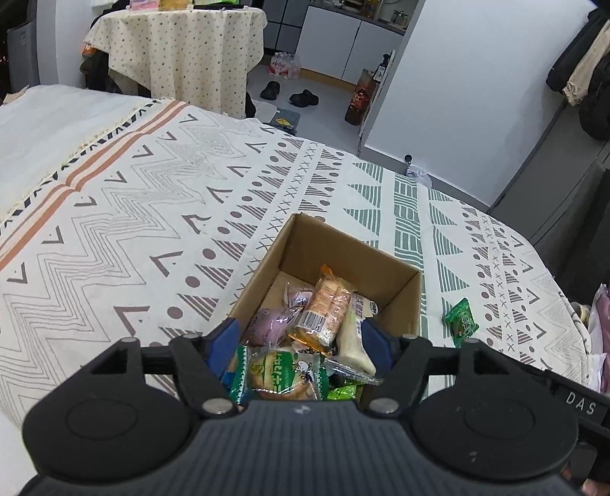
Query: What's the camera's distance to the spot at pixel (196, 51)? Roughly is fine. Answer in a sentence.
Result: The camera is 60 centimeters from the spot at pixel (196, 51).
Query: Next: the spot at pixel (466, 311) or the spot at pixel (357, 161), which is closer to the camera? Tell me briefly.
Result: Going with the spot at pixel (466, 311).
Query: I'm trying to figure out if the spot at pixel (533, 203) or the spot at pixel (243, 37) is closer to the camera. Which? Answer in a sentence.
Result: It looks like the spot at pixel (243, 37) is nearer.
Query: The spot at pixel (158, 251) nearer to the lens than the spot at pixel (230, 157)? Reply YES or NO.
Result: YES
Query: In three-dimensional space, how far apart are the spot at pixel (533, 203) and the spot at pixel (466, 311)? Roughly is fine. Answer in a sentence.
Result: My estimate is 127 centimeters.
